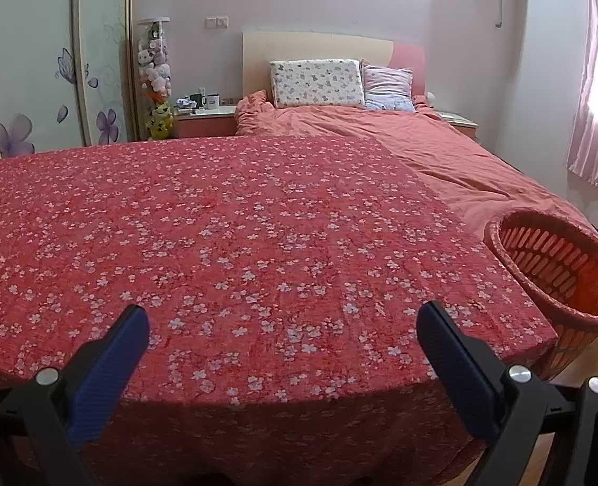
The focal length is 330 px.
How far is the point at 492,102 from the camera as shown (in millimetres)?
2604

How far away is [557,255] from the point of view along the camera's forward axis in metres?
0.461

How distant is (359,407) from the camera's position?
0.210 meters

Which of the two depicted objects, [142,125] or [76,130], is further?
[142,125]

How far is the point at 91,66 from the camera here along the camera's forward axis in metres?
1.368

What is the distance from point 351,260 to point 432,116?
2.219 metres

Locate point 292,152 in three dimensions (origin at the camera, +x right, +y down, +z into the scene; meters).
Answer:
(-0.011, -0.164, 0.579)

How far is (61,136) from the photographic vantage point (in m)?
1.220

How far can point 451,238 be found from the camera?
369 mm

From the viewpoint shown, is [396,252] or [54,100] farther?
[54,100]

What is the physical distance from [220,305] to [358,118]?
74.94 inches

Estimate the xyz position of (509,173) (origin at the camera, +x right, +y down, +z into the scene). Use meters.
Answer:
(1.030, -0.316, 1.326)

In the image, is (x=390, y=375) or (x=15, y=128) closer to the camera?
(x=390, y=375)

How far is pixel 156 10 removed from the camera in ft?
5.788

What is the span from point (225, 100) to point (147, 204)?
7.063ft

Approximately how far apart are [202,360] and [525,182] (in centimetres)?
158.9

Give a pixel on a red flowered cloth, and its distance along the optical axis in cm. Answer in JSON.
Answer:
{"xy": [202, 244], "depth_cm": 33.1}

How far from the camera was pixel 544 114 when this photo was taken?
2.156m
